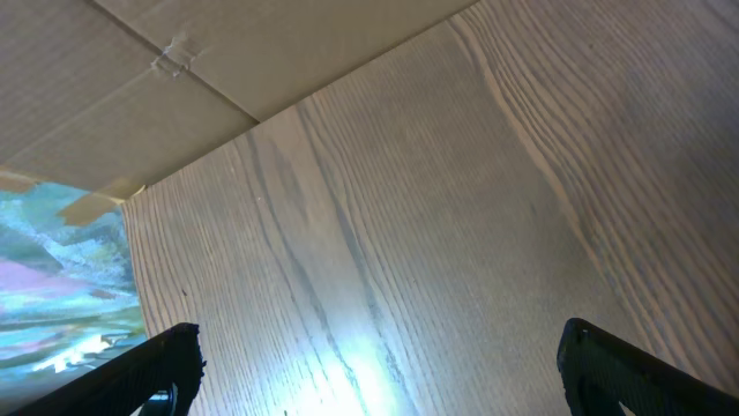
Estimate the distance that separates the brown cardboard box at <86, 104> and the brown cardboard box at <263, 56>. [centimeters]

~15.9 cm

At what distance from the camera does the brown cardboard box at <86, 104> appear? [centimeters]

~32.3 cm

